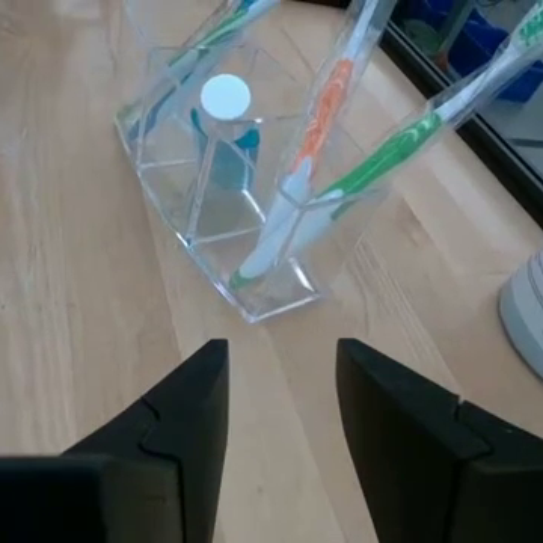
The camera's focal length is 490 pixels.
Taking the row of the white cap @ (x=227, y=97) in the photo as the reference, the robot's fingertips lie below it.
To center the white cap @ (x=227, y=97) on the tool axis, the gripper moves 1 centimetre to the left and 5 centimetres up.
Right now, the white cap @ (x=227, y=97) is 15 centimetres from the gripper tips.
